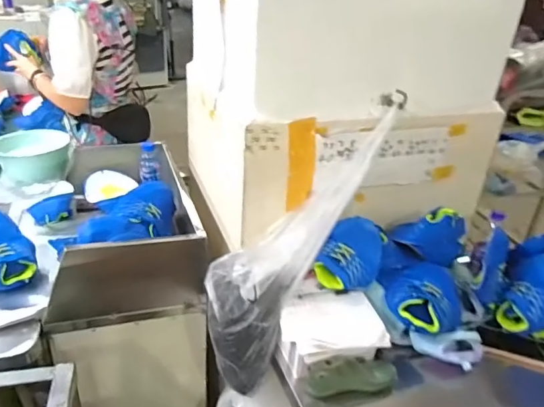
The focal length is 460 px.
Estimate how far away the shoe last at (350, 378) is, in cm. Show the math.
Edges: (305, 380), (396, 372)
Actual size ≈ 18.1 cm
Apparent size = sqrt((396 - 305)^2 + (380 - 372)^2) = 91 px
Distance from the camera = focal length * actual size / apparent size = 460 * 18.1 / 91 = 91.5 cm
